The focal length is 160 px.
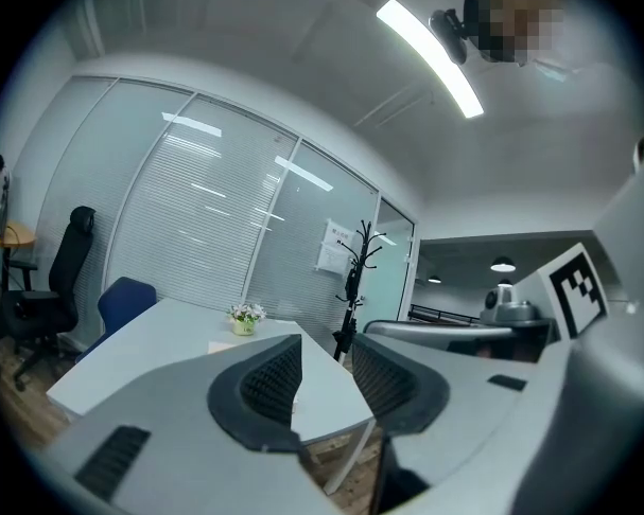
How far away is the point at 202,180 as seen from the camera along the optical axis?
36.25 inches

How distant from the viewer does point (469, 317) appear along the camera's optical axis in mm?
3991

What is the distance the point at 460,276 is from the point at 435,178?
4269 mm

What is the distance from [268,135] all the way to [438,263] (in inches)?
255.72

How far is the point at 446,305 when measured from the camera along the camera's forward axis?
187.18 inches

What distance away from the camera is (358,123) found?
4.969 feet

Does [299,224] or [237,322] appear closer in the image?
[237,322]

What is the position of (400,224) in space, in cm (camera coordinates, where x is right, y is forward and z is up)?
(108.1, 203.3, 46.0)

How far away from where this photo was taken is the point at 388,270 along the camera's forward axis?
191.3cm

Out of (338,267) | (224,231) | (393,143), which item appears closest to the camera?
(224,231)

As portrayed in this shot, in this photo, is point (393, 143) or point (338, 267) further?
point (393, 143)

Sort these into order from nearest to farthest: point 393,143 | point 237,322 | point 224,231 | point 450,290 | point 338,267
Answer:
point 237,322, point 224,231, point 338,267, point 393,143, point 450,290

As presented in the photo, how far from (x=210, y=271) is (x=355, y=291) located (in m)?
1.072

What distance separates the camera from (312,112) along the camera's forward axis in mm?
1341

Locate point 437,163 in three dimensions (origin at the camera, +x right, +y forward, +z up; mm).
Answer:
(1920, 2054, 1563)

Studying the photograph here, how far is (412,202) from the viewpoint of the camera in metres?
2.109

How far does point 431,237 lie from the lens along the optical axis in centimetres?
202.4

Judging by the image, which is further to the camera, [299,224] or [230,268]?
[299,224]

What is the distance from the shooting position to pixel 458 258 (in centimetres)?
450.3

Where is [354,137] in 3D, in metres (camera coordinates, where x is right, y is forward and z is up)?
(0.384, 1.599, 1.436)

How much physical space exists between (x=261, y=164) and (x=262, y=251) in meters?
0.703

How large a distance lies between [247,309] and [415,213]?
2.438 metres

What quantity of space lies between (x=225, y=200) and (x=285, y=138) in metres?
0.791
